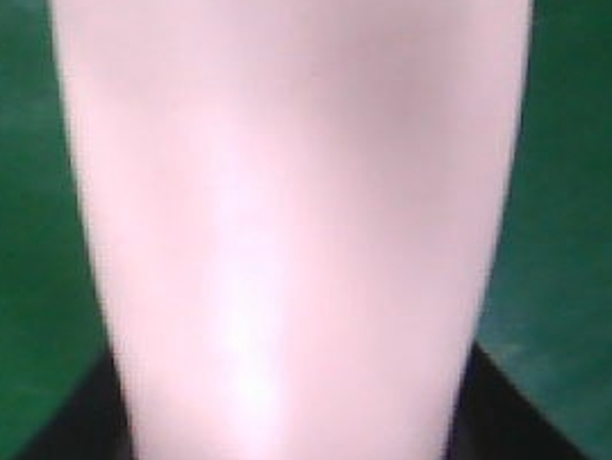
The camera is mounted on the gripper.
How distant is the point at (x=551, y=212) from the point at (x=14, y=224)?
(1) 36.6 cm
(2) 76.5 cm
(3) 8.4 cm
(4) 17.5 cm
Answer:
3
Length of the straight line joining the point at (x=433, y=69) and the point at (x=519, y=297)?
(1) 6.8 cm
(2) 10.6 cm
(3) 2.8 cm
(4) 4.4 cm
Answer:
2
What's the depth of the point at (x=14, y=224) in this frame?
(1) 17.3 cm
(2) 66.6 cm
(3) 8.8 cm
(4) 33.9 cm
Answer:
1
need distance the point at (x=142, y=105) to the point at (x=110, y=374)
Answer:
2.6 cm.
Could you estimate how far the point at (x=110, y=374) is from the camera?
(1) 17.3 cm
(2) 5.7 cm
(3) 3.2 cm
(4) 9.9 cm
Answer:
4
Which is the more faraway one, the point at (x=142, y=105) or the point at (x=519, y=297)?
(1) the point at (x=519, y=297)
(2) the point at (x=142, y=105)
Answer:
1
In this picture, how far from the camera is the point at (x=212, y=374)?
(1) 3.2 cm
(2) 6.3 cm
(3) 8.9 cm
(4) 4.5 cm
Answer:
3
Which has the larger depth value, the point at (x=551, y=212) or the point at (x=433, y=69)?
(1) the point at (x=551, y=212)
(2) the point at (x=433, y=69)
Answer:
1
